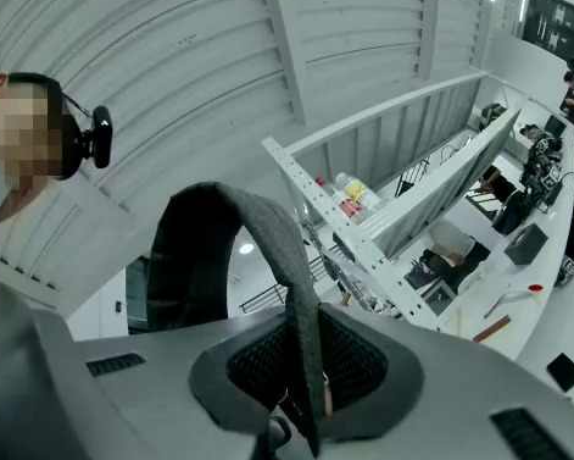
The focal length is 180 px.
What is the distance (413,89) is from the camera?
66.86 inches

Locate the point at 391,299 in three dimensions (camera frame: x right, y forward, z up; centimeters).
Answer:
(20.1, 32.1, -14.3)

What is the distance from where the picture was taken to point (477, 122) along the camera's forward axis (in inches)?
38.21

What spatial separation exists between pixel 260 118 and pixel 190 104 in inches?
22.42

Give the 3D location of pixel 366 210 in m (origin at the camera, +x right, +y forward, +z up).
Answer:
(0.207, 0.450, 0.049)

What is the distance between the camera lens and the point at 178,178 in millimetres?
1474

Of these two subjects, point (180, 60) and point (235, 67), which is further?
point (235, 67)

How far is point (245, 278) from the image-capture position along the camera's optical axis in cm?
466.4

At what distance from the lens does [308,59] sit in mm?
1117

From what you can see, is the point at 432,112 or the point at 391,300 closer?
the point at 391,300

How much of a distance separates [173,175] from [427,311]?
179.9cm

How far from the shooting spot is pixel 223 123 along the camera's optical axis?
1.318 meters

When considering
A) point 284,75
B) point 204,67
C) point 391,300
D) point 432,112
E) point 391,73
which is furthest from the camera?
point 391,73

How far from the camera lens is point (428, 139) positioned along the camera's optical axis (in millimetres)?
1004

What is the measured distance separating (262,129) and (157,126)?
2.785ft

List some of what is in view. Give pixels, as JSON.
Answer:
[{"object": "thin grey strap", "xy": [283, 273]}]

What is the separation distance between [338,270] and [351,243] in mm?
543

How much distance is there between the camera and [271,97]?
1290 millimetres
